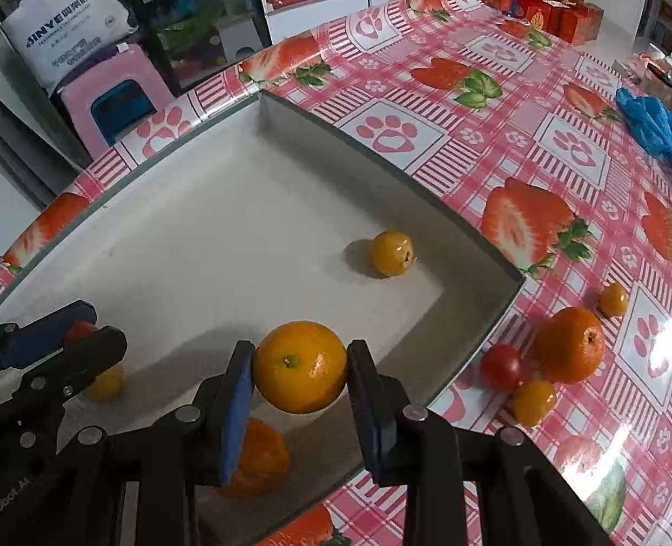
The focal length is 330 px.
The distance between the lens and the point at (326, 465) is 135 millimeters.
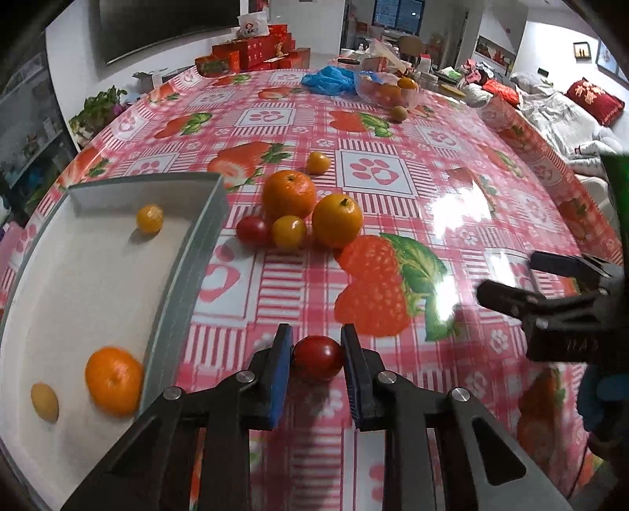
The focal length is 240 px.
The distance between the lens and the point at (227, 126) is 263 millimeters.
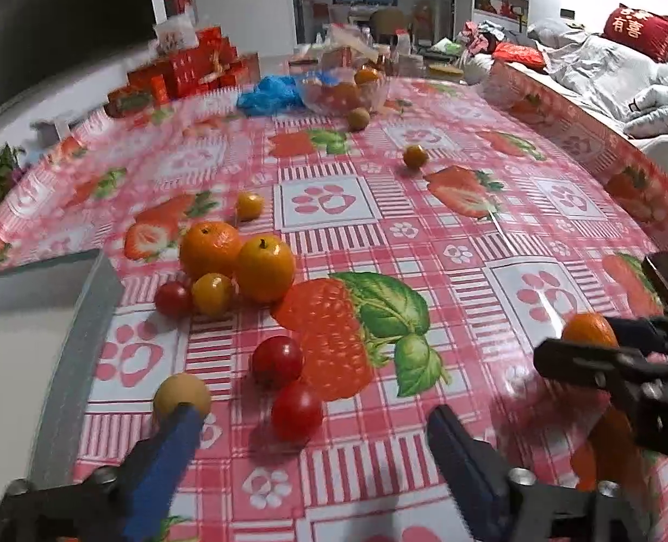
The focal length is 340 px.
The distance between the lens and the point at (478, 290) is 191 millimeters.
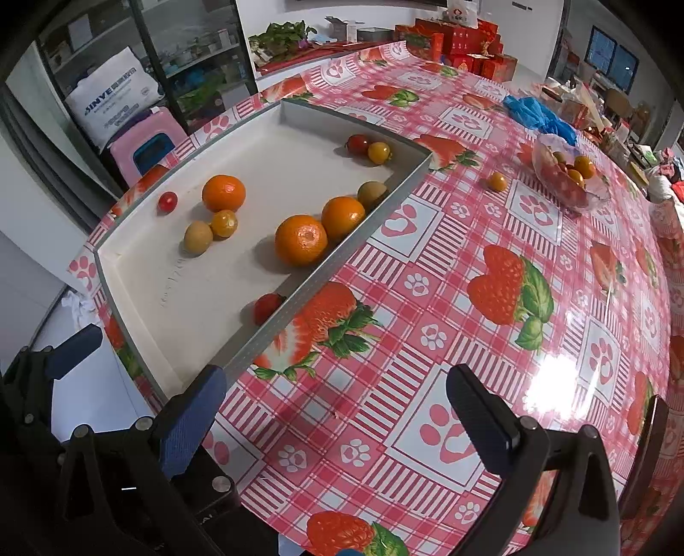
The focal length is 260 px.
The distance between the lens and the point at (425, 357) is 170 millimeters.
